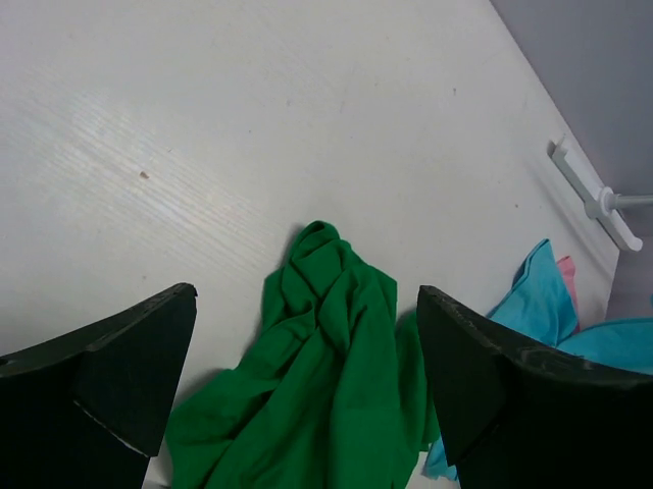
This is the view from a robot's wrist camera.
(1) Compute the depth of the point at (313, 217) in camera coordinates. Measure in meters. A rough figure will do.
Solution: 0.40
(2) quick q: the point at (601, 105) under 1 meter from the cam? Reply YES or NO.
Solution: YES
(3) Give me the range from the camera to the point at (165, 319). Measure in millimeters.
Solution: 122
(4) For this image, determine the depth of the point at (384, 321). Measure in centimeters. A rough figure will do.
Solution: 41
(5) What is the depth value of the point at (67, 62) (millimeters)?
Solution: 281
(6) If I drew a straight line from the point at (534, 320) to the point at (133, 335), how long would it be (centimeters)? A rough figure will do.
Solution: 64
